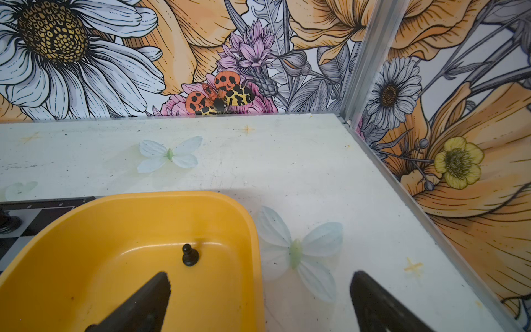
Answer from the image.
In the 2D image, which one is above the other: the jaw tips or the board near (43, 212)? In the 2D image, the board near (43, 212) is above the jaw tips.
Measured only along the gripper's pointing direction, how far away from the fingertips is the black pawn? About 6.9 cm, forward only.
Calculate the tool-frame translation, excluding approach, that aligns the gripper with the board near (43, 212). It's 23.9 cm to the left and 3.9 cm down.
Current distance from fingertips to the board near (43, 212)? Close to 26.6 cm.
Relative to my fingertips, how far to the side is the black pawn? Around 6.7 cm to the left.
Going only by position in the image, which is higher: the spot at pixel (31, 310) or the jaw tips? The jaw tips are higher in the image.
